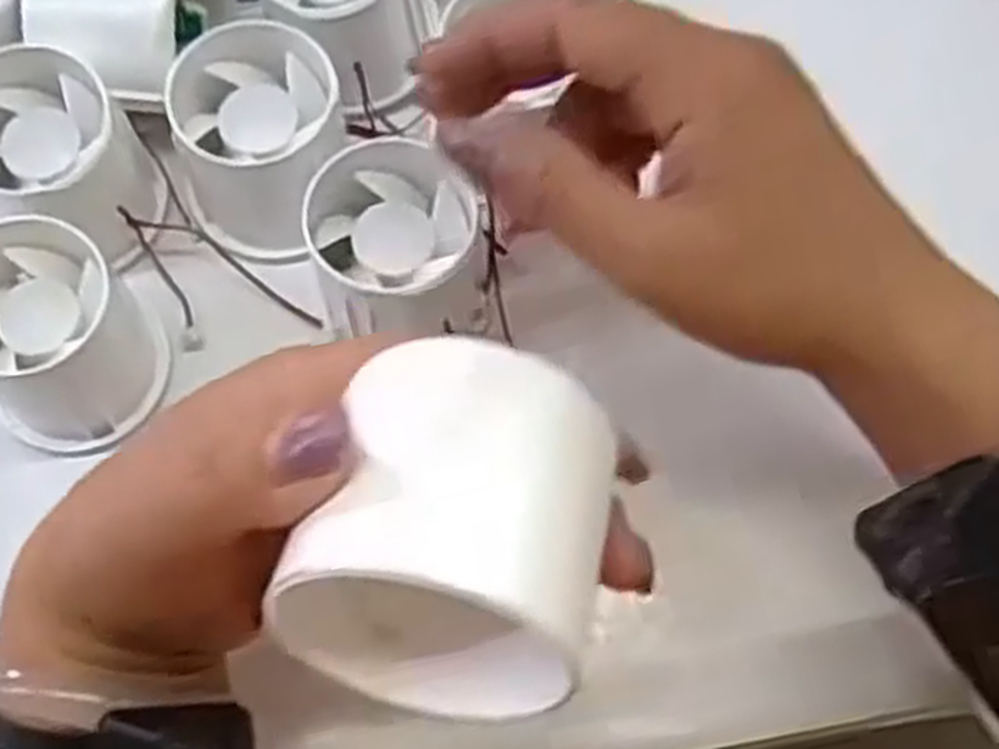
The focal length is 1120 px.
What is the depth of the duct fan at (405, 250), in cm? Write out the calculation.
Opposite edges: (303, 234), (489, 236)
True size ~ 5.7 cm
Size in the image = sqrt((489 - 303)**2 + (236 - 234)**2) = 186 px
Distance = focal length * true size / size in the image = 1120 * 5.7 / 186 = 34.3 cm
